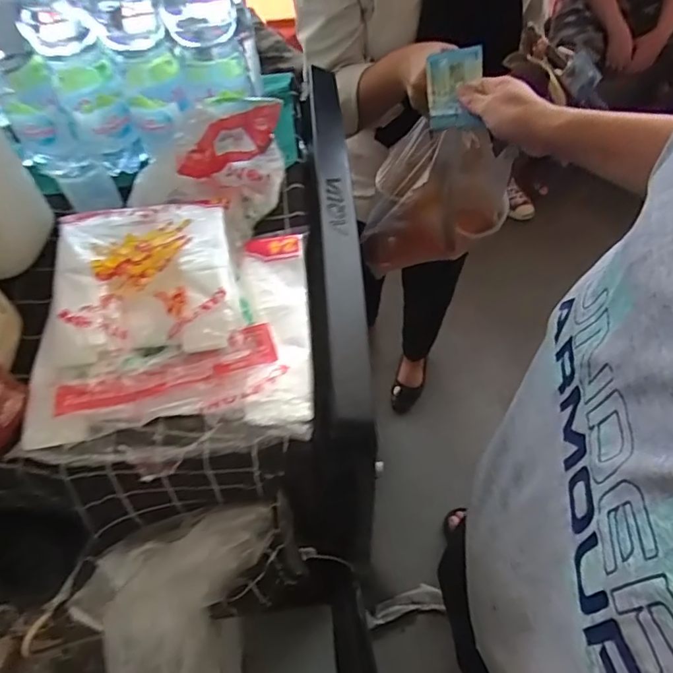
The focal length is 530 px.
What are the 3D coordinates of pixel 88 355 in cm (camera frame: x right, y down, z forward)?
(-21.6, 1.6, 45.9)

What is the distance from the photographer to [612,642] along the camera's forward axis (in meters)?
0.23

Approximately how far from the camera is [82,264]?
48.3 cm

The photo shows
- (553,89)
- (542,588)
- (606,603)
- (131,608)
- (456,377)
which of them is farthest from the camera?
(456,377)

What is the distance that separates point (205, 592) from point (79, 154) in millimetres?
491

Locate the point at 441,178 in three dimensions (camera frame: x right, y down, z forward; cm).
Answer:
(14.8, -22.4, 74.6)

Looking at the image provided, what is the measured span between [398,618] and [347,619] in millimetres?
562

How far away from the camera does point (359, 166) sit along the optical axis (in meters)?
1.00

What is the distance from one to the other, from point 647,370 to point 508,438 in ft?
0.59

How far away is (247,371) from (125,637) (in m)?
0.23

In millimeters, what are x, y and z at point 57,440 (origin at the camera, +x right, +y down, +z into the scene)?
(-229, 85, 432)

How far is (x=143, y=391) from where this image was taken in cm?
44.6

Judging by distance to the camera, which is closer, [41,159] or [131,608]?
[131,608]

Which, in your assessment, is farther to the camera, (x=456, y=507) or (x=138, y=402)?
(x=456, y=507)

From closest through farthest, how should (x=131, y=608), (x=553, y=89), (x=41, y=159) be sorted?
1. (x=131, y=608)
2. (x=41, y=159)
3. (x=553, y=89)

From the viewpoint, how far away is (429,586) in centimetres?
136.6

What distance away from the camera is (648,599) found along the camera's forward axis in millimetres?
217

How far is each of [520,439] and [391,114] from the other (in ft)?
2.06

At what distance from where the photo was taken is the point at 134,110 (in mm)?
537

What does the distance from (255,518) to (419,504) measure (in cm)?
113.5

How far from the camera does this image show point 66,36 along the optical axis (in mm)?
496

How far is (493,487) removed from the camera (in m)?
0.42

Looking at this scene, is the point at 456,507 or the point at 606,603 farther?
the point at 456,507
